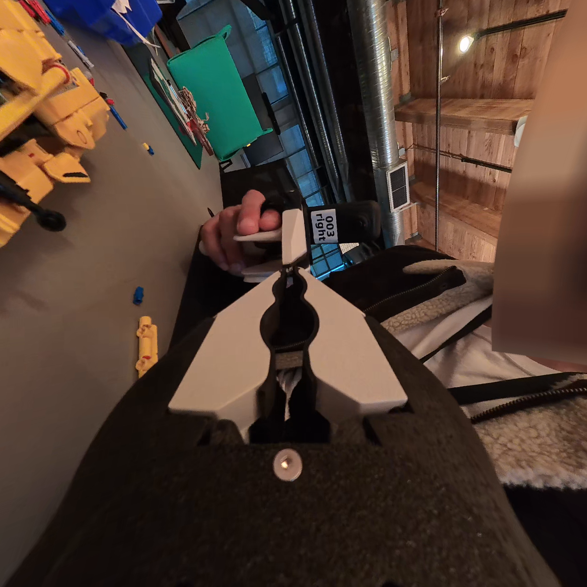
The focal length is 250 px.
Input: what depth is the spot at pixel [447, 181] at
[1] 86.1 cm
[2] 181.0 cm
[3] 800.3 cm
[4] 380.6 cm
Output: [4] 380.6 cm
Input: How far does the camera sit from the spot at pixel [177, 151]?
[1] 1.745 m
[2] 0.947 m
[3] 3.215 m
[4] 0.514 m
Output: [4] 0.514 m
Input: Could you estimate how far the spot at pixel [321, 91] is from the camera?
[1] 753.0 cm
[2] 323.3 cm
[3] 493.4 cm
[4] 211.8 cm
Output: [3] 493.4 cm
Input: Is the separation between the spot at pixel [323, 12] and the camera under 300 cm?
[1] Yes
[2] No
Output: [2] No
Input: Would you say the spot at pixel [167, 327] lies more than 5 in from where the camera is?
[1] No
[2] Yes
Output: [2] Yes
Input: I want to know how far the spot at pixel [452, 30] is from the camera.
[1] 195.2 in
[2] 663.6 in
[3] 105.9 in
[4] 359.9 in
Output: [3] 105.9 in
